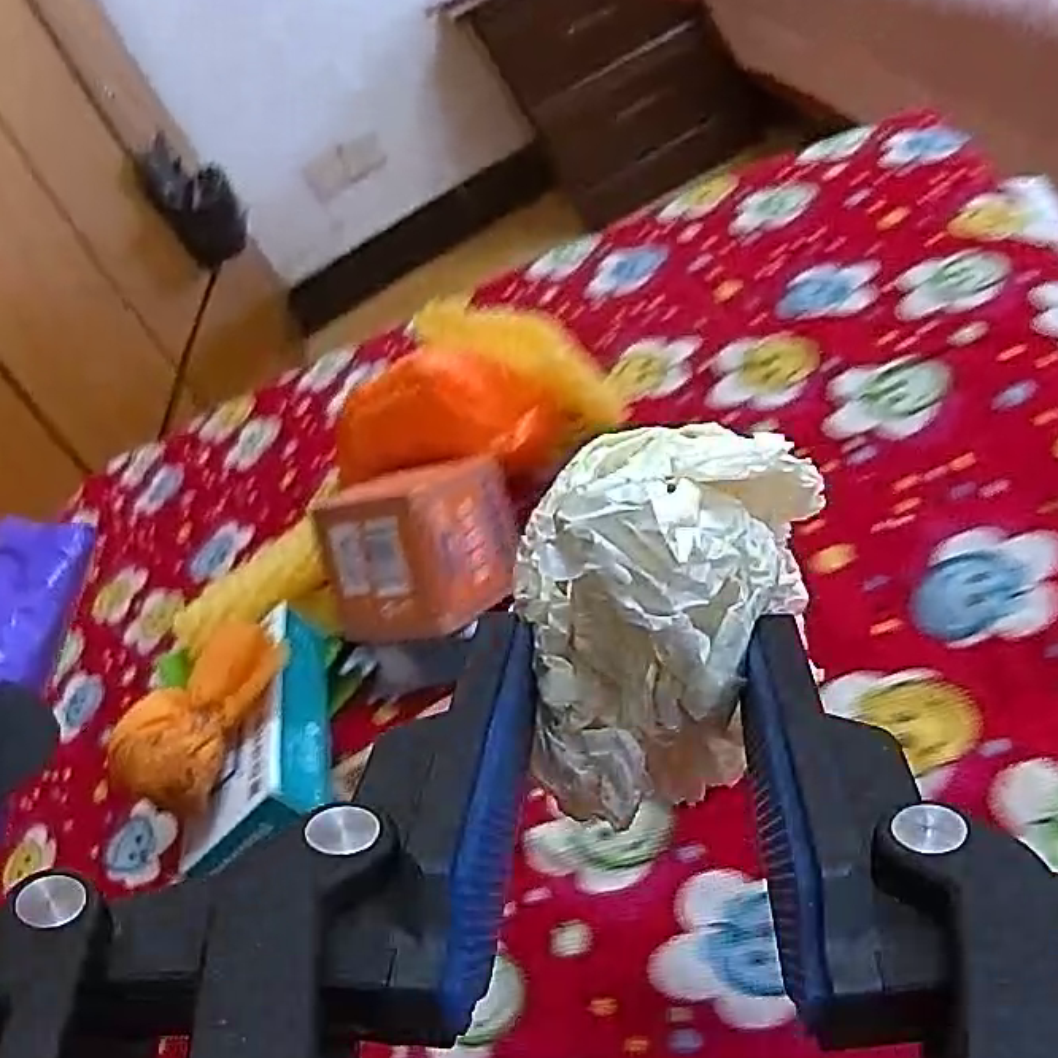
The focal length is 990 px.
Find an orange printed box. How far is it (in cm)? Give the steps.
Position in the image: (415, 547)
Endpoints: (402, 473), (443, 633)
Size in the image = sqrt((443 - 402)**2 + (633 - 473)**2) = 165 px
Actual size ~ 4.7 cm
Distance = focal length * actual size / size in the image = 990 * 4.7 / 165 = 28.2 cm
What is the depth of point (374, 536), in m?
0.275
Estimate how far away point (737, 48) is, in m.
1.664
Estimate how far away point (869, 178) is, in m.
0.416
